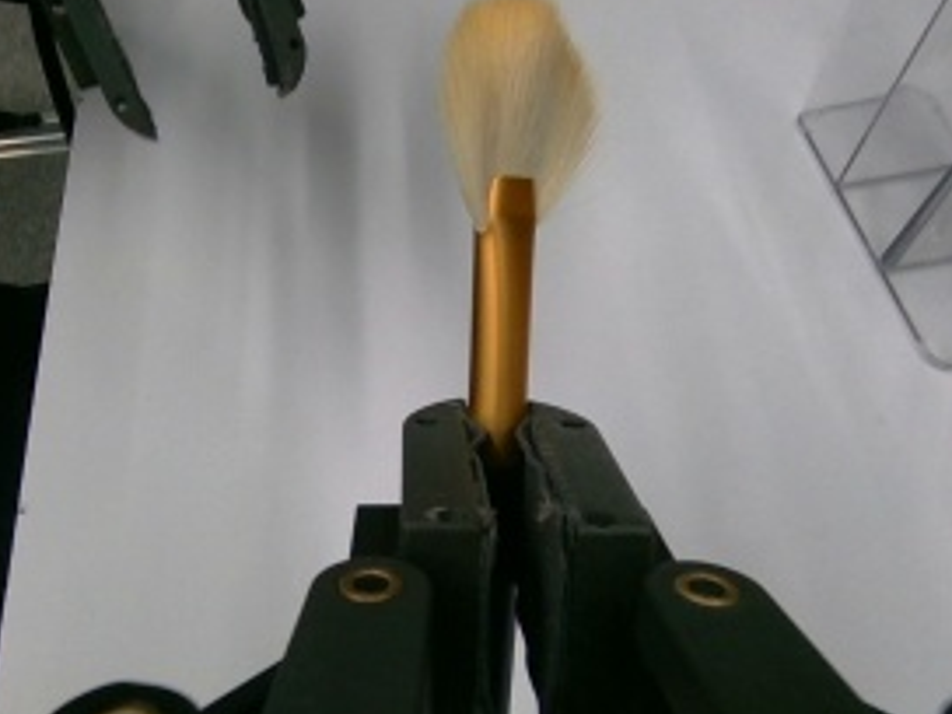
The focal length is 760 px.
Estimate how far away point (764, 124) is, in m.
0.317
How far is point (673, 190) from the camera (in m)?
0.305
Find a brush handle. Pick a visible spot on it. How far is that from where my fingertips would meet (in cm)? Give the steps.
Where the fingertips would meet: at (476, 450), depth ≈ 11.2 cm
Brush handle: at (505, 239), depth ≈ 9.5 cm
Ahead = object depth − fingertip depth = 9.5 − 11.2 = -1.7 cm
Right of the fingertips ≈ 0.2 cm
Down from the fingertips ≈ -2.7 cm
Straight-line distance = √(ahead² + right² + down²) = √((-1.7)² + 0.2² + (-2.7)²) = 3.2 cm
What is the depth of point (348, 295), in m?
0.295
